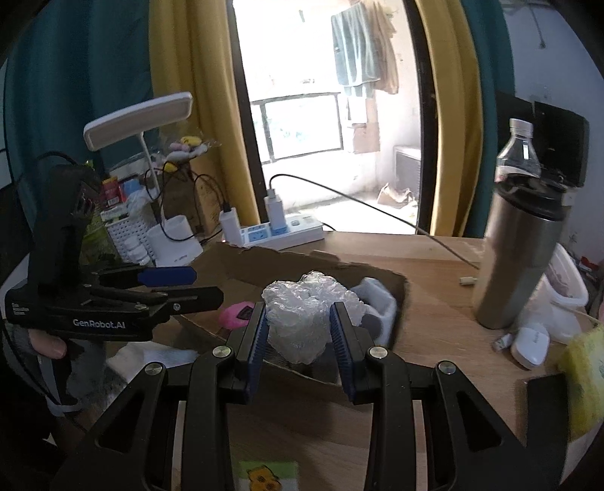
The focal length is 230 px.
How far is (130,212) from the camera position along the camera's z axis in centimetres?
38.2

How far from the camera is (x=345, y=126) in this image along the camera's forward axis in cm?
189.9

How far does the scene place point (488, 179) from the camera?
0.667 metres

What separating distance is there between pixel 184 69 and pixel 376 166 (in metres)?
1.958

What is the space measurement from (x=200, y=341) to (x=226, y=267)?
12.0cm

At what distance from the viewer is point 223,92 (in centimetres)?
42.9

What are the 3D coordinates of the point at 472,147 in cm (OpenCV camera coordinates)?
(64.5, -36.9, 62.1)

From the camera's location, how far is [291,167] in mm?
2162

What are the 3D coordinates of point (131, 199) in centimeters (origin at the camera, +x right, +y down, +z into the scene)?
(-34.0, -9.7, 37.8)

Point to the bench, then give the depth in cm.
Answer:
(434, 264), 31.0 cm

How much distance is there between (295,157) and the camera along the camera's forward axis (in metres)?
2.103

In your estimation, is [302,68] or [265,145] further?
[265,145]

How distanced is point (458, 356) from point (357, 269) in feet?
0.495

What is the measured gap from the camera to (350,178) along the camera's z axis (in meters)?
2.190

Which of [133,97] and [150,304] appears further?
[133,97]

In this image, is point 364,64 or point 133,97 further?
point 364,64

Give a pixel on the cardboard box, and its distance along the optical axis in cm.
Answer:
[287,264], 27.9 cm

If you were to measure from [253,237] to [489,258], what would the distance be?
360mm

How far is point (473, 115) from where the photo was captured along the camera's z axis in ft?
1.835
